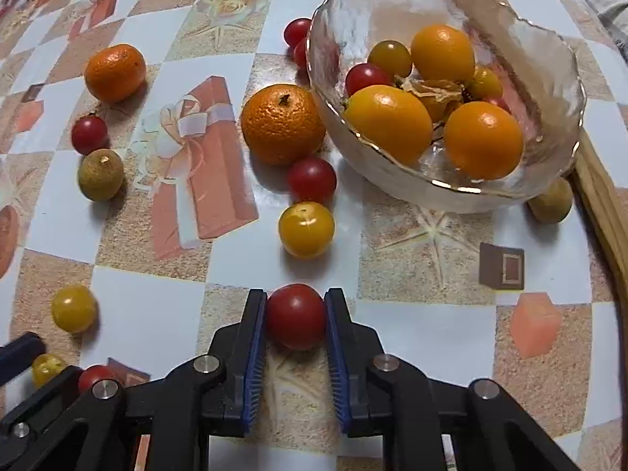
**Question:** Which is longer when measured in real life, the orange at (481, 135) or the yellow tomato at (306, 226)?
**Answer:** The orange.

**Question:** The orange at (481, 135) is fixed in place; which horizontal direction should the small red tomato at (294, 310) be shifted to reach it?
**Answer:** Right.

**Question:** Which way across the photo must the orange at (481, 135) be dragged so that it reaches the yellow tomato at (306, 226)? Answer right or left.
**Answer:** Left.

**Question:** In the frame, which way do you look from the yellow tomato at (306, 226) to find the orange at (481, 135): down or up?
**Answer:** Up.

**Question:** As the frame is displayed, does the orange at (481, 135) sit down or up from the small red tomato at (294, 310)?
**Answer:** Up.

